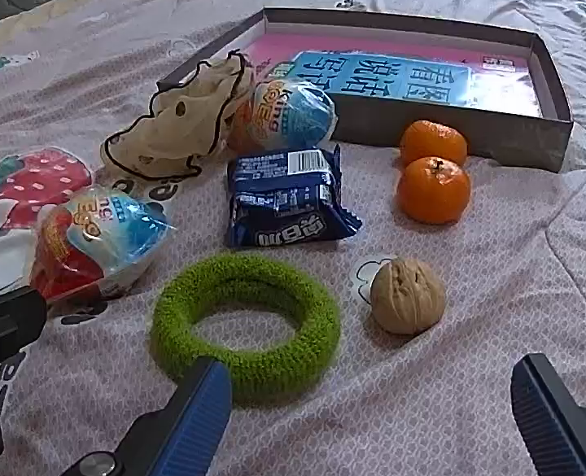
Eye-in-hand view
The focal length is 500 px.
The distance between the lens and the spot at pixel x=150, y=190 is 29 centimeters.
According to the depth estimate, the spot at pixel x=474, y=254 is 24 centimeters from the camera.
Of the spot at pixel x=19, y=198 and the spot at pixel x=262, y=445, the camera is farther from the spot at pixel x=19, y=198.
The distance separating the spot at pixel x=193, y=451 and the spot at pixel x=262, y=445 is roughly 8 centimeters.
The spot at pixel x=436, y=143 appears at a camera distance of 28 centimeters.
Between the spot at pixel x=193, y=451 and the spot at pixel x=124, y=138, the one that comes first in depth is the spot at pixel x=193, y=451.
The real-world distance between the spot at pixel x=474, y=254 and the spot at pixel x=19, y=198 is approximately 28 centimeters.
